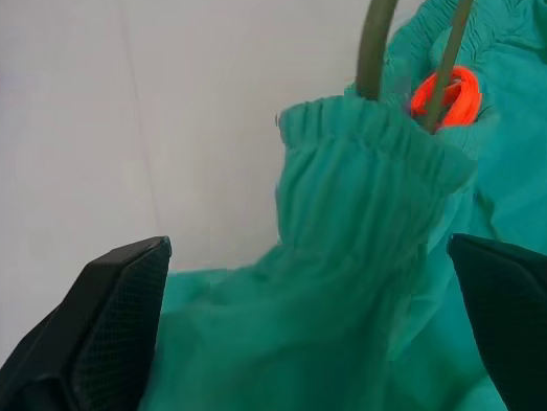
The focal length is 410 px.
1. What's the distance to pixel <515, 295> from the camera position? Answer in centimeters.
7.6 centimeters
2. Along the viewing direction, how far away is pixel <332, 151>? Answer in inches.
3.6 inches
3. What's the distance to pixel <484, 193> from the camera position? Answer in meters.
0.188 meters
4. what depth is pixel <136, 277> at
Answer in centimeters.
7.9 centimeters
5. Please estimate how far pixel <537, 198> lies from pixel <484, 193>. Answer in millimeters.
23 millimeters
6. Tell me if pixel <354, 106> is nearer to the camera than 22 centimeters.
yes
